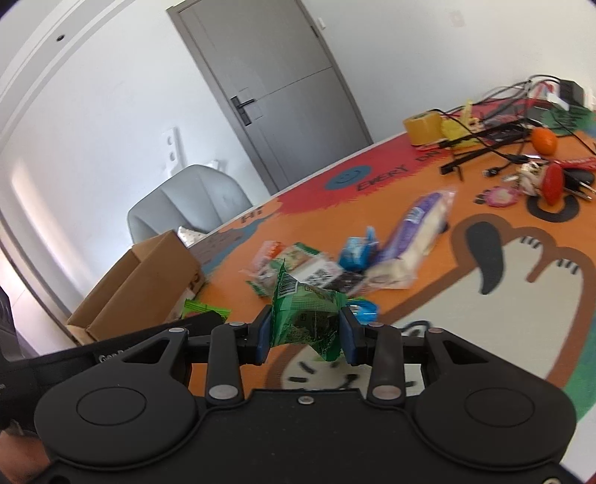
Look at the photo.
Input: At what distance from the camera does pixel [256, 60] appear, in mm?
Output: 1589 mm.
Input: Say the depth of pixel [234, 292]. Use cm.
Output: 35.5 cm.
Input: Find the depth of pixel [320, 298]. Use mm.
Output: 132 mm.
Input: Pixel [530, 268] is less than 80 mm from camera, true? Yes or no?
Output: No.
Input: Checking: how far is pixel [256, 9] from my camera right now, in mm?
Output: 1404 mm.
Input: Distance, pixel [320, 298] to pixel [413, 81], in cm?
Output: 121.5 cm.
